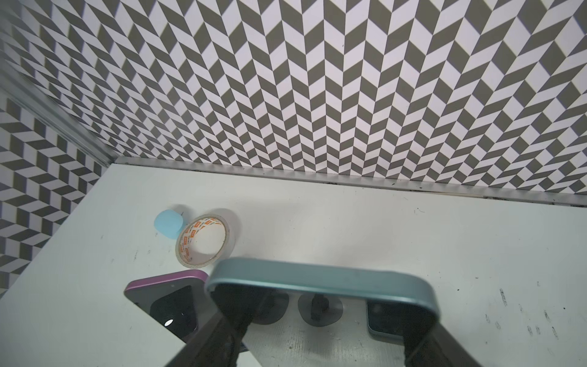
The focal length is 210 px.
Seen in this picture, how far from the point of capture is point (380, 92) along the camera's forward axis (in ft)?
0.930

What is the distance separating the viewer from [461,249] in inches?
13.30

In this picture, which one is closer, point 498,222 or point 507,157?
point 507,157

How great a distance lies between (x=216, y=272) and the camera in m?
0.062

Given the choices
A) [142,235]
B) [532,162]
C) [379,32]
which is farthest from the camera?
[142,235]

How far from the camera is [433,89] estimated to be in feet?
0.888

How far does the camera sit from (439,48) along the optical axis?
23.4 centimetres

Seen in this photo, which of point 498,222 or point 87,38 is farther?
point 498,222

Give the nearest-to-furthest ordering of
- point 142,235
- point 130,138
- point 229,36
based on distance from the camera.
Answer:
point 229,36
point 142,235
point 130,138

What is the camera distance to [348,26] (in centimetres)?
23.0

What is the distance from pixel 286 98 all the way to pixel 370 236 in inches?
9.95

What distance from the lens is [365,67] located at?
260 millimetres

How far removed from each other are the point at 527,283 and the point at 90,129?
83.5 centimetres

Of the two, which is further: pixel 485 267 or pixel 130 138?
pixel 130 138

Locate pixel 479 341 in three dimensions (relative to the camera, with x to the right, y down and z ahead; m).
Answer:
(0.224, 0.187, 0.273)

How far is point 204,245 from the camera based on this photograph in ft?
1.177

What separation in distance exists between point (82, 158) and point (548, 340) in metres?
0.890

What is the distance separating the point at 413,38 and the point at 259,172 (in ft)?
1.117

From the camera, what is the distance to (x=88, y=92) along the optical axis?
0.349 m

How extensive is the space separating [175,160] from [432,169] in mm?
554

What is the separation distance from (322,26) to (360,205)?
0.874ft

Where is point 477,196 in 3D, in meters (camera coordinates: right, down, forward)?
(0.312, 0.006, 0.388)

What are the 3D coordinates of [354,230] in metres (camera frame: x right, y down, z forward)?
(0.074, 0.062, 0.363)
